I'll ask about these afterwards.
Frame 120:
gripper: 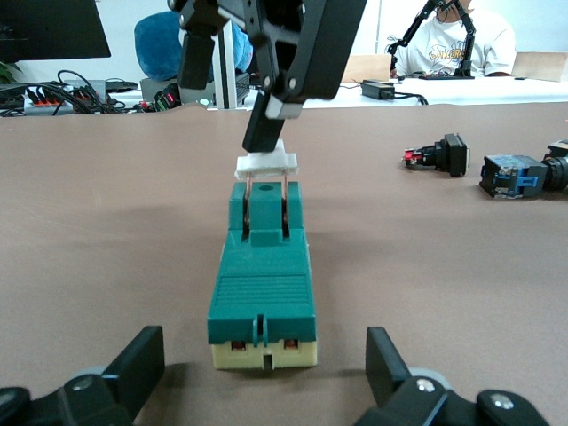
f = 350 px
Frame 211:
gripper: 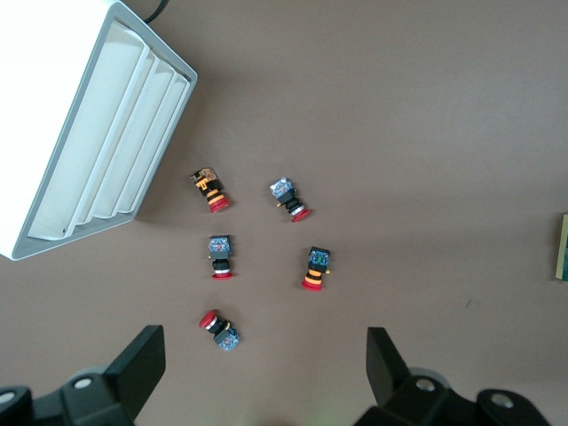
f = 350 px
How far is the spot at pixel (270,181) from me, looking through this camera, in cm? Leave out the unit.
62.1
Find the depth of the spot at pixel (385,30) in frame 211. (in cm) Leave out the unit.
58.0
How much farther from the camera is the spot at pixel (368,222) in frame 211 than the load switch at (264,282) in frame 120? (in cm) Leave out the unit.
48.1
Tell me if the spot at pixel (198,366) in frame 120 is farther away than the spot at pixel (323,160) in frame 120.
No.
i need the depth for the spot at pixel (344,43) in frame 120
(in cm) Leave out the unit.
17.3
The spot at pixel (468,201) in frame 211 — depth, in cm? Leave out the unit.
62.4
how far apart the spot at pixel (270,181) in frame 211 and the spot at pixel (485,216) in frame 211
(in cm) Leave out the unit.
40.0
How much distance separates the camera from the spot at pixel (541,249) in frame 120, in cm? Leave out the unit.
22.7
